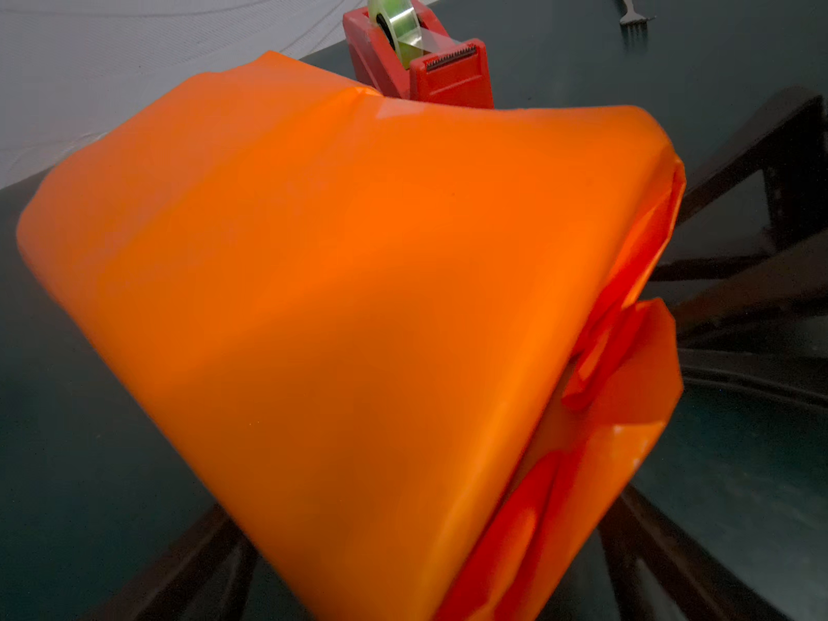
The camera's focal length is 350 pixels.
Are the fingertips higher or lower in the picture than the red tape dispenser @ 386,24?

lower

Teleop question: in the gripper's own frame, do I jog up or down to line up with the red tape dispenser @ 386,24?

up

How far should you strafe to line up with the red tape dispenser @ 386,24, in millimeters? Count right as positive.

-26

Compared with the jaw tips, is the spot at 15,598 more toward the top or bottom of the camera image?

bottom

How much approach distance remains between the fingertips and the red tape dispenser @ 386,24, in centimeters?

22.6

